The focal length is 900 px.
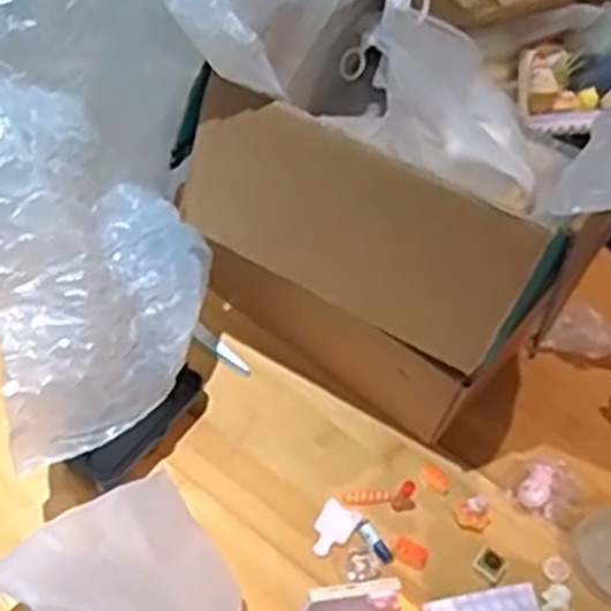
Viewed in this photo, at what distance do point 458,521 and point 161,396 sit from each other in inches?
8.56

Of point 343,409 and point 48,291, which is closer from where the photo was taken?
point 48,291

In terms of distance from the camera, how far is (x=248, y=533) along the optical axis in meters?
0.596

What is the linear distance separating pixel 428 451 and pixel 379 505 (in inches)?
2.34

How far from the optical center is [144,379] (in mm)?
565

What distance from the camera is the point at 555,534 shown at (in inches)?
24.45

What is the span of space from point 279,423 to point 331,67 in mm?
271

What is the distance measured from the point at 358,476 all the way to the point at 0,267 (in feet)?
0.935

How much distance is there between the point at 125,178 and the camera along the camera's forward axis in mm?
628

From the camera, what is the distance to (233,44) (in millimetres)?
480

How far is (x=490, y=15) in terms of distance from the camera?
2.024 ft

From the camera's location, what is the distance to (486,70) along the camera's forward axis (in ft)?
2.158

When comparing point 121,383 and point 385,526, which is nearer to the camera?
point 121,383

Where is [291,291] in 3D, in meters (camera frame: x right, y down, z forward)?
(-0.012, -0.011, 0.682)

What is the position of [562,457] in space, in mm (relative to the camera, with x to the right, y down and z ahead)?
(180, 108, 662)

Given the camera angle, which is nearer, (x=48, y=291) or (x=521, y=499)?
(x=48, y=291)

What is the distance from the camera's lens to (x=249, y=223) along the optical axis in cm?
56.3

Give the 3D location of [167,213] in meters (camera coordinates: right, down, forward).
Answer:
(-0.096, -0.064, 0.617)

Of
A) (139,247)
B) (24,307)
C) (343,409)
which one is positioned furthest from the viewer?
(343,409)

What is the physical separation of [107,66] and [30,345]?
18.7cm

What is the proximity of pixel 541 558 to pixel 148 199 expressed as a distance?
0.358 metres

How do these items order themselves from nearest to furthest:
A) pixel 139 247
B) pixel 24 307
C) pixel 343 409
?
1. pixel 24 307
2. pixel 139 247
3. pixel 343 409

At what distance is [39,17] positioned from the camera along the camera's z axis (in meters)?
0.501
